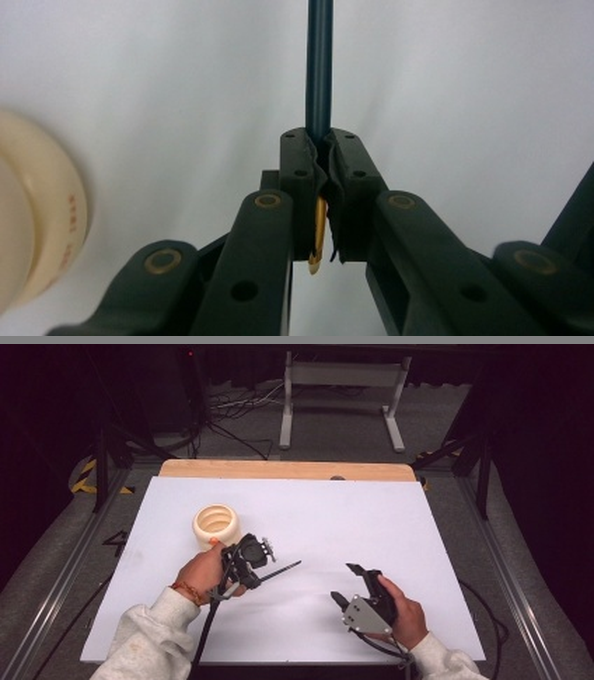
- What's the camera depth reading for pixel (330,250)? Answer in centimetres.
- 16.8 centimeters.
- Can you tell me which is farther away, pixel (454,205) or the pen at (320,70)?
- Pixel (454,205).
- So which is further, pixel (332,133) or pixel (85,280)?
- Pixel (85,280).
